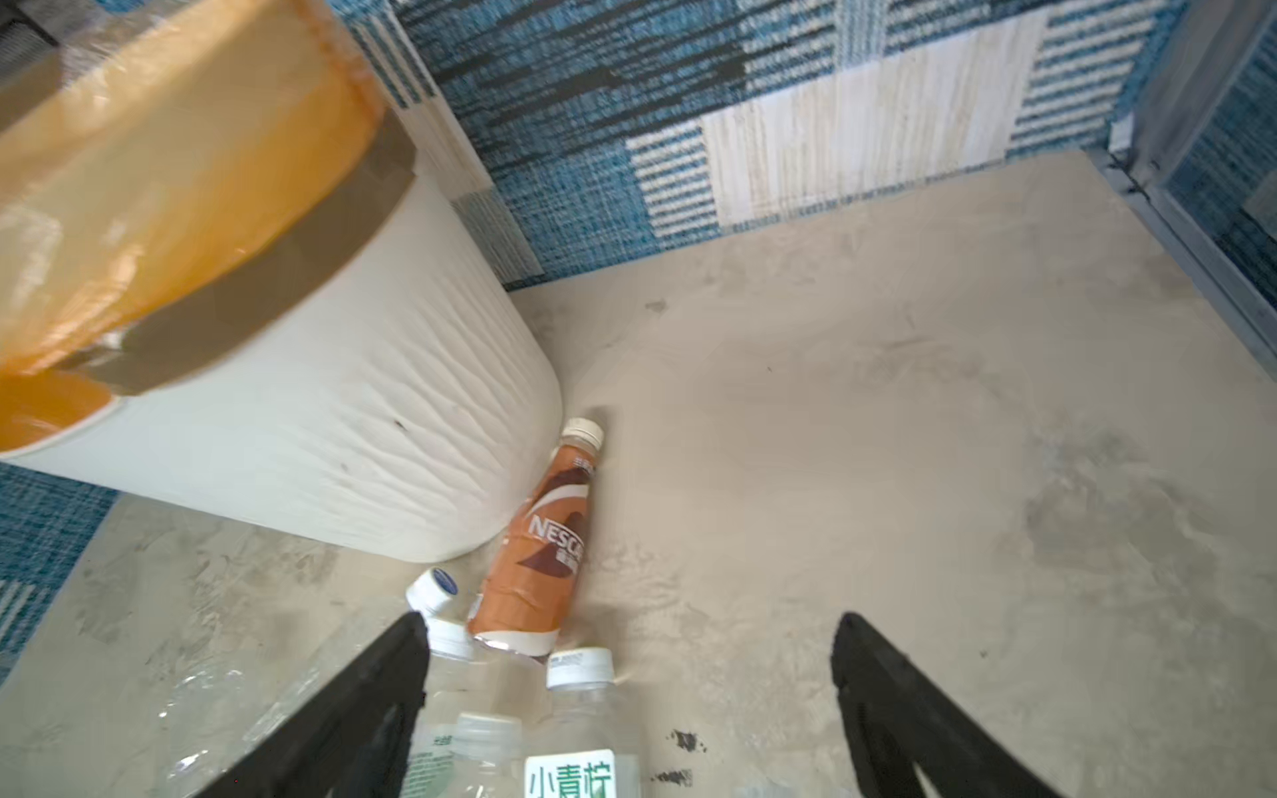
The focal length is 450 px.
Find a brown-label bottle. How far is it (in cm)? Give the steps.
Position in the image: (529, 583)
Endpoints: (504, 649), (595, 423)
Size in the image = √((595 - 504)² + (649 - 423)²) = 244 px
Actual size ≈ 16.0 cm
Depth = focal length · actual size / size in the image = 450 · 16.0 / 244 = 29.5 cm
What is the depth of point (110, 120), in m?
0.14
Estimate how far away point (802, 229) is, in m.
0.42
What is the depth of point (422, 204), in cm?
24.4
